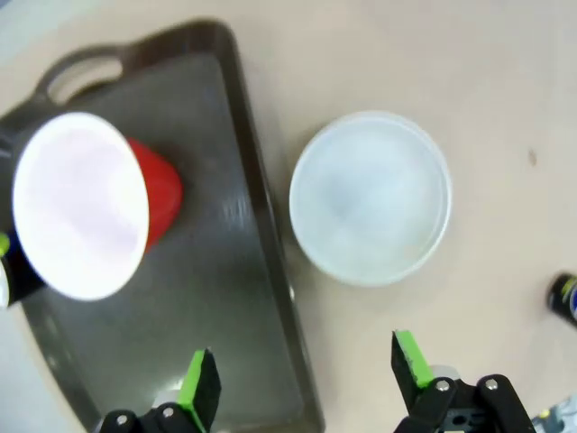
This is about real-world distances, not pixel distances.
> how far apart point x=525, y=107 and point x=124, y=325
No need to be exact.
447 mm.
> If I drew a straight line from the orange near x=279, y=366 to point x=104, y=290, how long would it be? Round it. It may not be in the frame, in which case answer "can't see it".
can't see it
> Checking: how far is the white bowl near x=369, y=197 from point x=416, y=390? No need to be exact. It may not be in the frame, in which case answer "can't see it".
175 mm.
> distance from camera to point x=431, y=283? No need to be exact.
281 mm.
